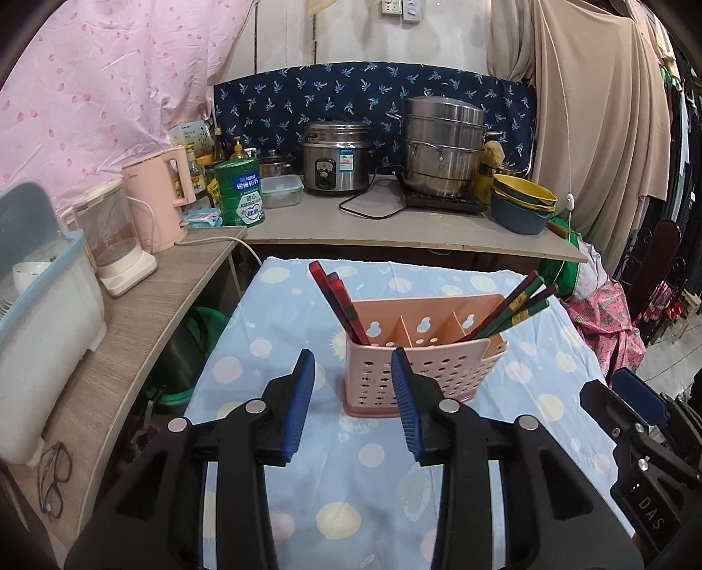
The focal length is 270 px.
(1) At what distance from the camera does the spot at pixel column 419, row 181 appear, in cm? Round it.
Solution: 80
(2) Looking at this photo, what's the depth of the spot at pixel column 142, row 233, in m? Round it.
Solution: 0.51
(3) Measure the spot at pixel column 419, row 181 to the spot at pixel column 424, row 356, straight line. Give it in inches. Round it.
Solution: 28
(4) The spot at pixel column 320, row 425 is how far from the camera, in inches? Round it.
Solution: 12
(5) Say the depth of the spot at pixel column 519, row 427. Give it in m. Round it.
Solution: 0.06
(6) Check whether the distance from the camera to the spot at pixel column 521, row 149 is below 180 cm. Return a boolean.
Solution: true
